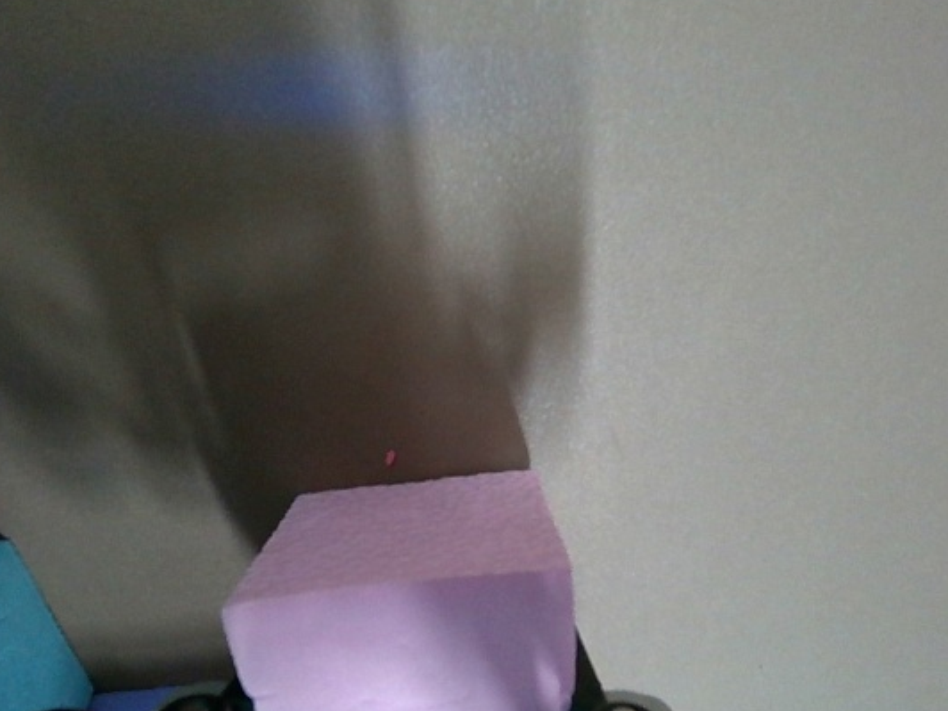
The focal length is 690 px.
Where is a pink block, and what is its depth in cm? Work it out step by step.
Pixel: (400, 626)
Opposite edges: (240, 671), (574, 647)
Size in pixels = √((574 - 240)² + (671 - 647)²) = 335 px
True size ≈ 5.7 cm
Distance = focal length · true size / size in pixels = 690 · 5.7 / 335 = 11.7 cm
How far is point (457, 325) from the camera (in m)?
0.151
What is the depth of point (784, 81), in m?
0.132
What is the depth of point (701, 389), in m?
0.167
